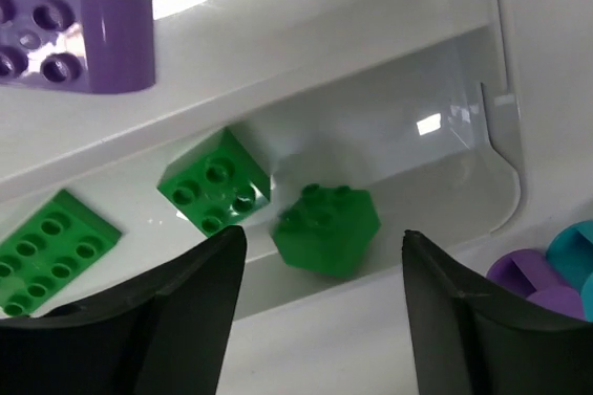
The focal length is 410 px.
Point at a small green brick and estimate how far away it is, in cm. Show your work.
Position in the image: (64, 237)
Opposite edges: (23, 225), (69, 281)
Span in the image = sqrt((69 - 23)^2 + (281 - 225)^2) = 72 px
Physical span: about 3.0 cm
Distance = focal length * physical span / span in the image = 410 * 3.0 / 72 = 17.1 cm
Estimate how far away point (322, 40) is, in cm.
15.7
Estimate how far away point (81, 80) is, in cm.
13.4
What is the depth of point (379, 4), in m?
0.15
